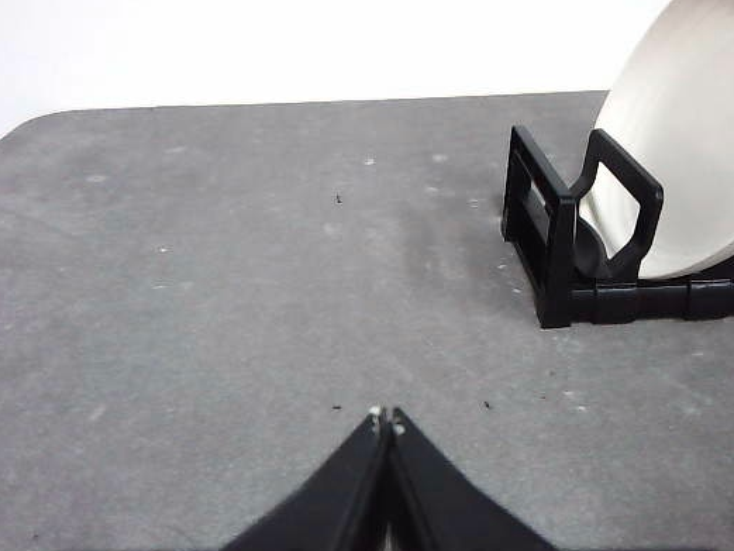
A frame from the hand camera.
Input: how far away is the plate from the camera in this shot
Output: 0.364 metres
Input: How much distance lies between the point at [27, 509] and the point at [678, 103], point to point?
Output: 0.424 metres
